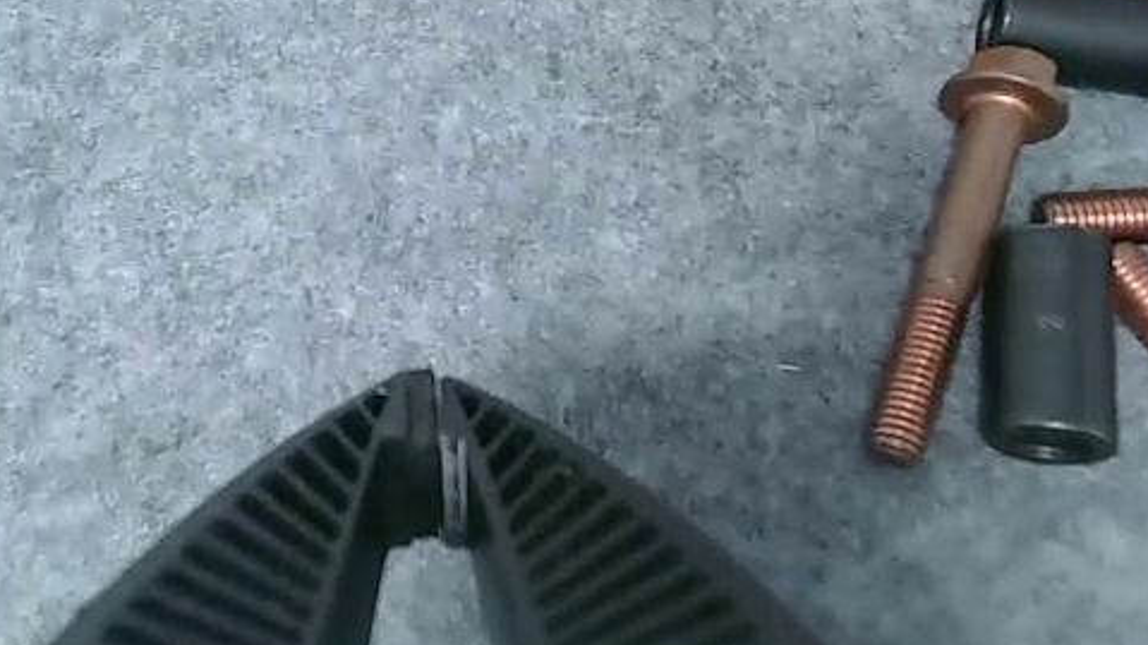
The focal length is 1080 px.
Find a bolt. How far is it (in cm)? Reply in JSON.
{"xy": [962, 252], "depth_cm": 17.6}
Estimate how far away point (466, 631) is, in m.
0.164
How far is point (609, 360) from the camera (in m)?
0.182
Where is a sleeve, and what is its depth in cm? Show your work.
Location: (1055, 341)
Endpoints: (1048, 226), (1048, 463)
Apparent span = 463 - 226 = 237 px
True span ≈ 3.7 cm
Distance from the camera = focal length · true span / apparent span = 1080 · 3.7 / 237 = 16.9 cm
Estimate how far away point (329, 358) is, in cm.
18.5
